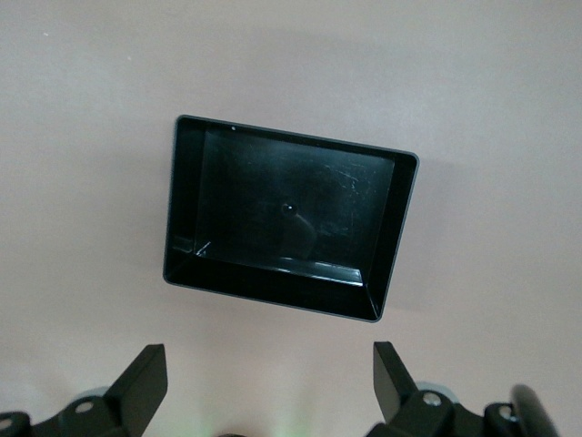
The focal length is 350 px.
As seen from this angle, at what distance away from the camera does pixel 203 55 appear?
539 millimetres

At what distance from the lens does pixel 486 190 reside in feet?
1.79

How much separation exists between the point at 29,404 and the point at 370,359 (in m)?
0.71

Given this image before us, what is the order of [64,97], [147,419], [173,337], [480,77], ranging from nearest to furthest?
1. [147,419]
2. [480,77]
3. [64,97]
4. [173,337]

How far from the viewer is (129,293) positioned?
64.6cm

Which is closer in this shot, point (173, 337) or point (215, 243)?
point (215, 243)

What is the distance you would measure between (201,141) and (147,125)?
0.10 metres

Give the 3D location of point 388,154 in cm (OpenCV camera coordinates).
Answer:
(13.4, -9.2, 49.3)

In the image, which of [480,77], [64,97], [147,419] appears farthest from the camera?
[64,97]

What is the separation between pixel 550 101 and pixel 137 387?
0.62m

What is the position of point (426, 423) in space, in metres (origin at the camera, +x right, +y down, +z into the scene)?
(0.035, 0.054, 0.093)

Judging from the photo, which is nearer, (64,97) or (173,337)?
(64,97)

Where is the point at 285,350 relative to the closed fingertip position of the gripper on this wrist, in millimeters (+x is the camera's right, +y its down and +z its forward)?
(-3, 180, 480)

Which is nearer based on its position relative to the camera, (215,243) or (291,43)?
(291,43)

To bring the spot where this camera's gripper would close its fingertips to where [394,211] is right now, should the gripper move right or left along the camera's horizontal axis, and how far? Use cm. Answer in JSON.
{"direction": "right", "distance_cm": 15.9}

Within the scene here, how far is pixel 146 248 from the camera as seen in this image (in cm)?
62.4

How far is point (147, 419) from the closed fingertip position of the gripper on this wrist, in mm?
57

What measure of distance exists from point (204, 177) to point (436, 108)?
38.1cm

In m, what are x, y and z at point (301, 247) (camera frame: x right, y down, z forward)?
(0.014, 0.046, 0.597)

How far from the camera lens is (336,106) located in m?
0.54

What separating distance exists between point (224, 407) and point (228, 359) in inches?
4.27

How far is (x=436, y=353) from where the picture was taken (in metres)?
0.62

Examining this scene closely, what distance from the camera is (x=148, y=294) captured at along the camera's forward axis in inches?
25.31

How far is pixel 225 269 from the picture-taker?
58.7 cm

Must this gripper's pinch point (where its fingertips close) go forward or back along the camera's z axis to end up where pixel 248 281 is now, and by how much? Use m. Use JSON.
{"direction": "forward", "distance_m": 0.396}

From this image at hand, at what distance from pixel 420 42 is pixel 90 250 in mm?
647

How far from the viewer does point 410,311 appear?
0.60 meters
